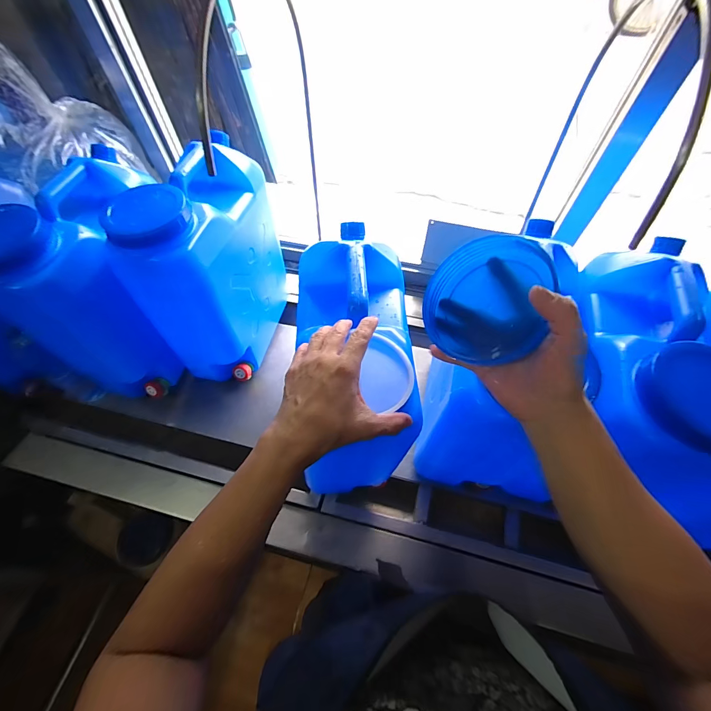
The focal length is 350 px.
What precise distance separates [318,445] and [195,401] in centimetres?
67.6

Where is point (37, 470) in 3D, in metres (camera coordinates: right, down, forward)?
(-0.713, 0.258, 0.788)

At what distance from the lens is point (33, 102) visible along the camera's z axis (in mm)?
699

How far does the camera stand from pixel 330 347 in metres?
0.342

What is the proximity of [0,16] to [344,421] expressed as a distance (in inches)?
64.94

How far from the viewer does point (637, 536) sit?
0.260 metres

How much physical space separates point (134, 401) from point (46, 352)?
0.637 ft

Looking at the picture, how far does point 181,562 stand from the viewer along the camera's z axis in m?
0.279

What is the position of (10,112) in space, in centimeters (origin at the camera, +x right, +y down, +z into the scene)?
(-66.9, -47.2, 68.1)

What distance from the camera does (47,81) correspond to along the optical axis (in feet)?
3.843

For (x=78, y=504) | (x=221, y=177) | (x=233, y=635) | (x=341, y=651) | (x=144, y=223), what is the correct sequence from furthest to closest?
(x=233, y=635) → (x=78, y=504) → (x=221, y=177) → (x=144, y=223) → (x=341, y=651)

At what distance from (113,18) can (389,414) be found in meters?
0.946

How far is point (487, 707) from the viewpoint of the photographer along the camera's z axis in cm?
22.6

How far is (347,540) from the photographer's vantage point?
700 millimetres

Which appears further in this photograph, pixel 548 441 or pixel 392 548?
pixel 392 548

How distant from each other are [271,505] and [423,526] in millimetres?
508

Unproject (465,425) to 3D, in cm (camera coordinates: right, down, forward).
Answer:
(14.2, 9.0, 45.4)

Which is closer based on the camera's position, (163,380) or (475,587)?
(475,587)

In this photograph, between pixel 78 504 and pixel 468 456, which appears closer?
pixel 468 456

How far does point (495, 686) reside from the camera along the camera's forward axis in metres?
0.237

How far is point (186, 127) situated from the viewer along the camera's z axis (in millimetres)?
967

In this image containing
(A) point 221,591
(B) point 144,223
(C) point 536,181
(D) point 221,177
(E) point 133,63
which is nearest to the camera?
(A) point 221,591

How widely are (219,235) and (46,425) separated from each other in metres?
0.666
